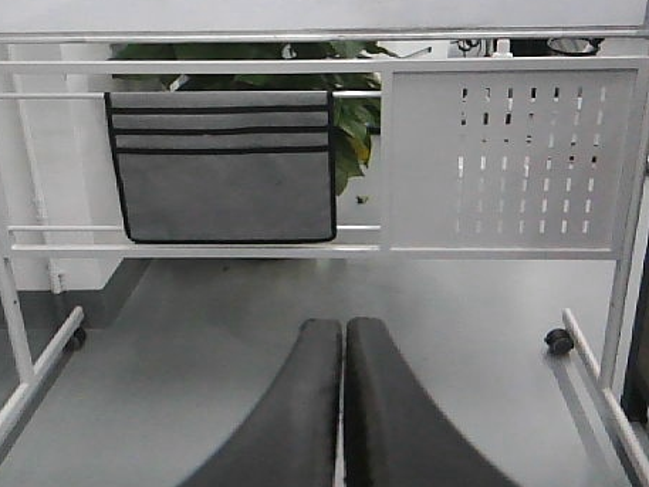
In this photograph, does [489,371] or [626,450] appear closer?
[626,450]

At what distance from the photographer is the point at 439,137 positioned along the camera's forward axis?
122.1cm

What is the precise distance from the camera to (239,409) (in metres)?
1.497

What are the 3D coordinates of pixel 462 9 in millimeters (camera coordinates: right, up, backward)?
(227, 388, -1137)

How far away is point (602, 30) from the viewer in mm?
1131

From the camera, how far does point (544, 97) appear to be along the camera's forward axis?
1.191 metres

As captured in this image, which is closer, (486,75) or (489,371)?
(486,75)

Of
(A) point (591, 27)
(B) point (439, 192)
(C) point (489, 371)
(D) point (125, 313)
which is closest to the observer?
(A) point (591, 27)

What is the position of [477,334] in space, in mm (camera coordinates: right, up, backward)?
(375, -223, -1736)

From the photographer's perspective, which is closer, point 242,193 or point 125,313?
point 242,193

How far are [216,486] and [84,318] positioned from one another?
1814 mm

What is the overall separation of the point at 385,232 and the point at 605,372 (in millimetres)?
536

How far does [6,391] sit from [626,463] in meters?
1.337

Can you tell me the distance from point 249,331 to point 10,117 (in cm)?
74.6

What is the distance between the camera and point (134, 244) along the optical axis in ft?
4.456

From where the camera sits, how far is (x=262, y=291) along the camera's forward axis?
190.5cm

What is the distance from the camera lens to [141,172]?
4.219ft

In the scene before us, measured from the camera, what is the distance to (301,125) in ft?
3.996

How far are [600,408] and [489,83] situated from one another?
73.7cm

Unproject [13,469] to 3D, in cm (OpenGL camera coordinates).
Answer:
(-61.2, -44.3, -144.5)

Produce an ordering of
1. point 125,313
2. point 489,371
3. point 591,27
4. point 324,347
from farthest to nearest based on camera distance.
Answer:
point 125,313 > point 489,371 > point 591,27 > point 324,347

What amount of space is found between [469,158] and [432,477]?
1.201 metres

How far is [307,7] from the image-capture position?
1.152 meters
